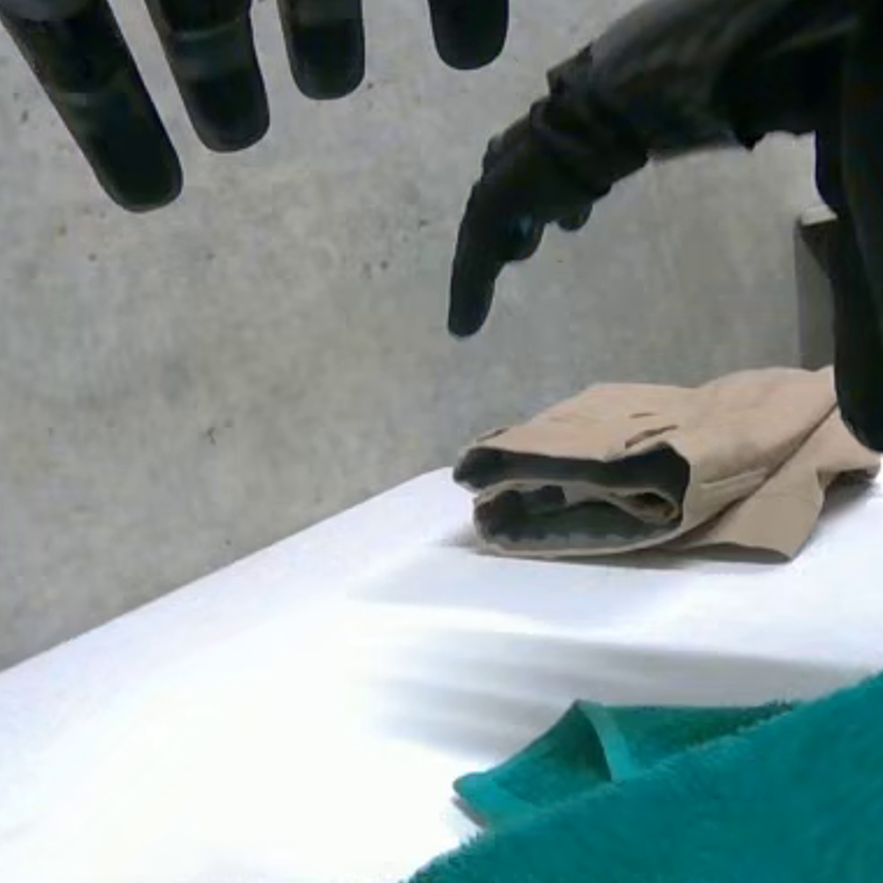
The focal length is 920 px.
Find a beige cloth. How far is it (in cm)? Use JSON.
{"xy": [730, 461], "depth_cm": 46.6}
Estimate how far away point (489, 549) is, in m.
0.587
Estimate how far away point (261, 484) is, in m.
0.775
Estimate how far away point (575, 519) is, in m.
0.542
